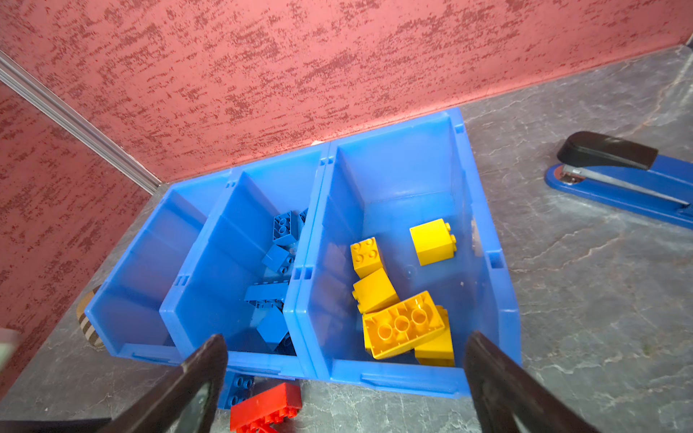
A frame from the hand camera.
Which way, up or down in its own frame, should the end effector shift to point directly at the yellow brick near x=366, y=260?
down
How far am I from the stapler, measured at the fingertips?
31.3 centimetres
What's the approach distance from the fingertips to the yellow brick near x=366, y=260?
16.3 centimetres
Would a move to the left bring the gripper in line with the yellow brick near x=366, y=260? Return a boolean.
false
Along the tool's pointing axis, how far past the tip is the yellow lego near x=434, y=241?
16.5 centimetres
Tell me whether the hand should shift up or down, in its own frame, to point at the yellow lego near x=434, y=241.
down
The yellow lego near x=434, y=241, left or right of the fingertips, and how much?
10.0 centimetres right
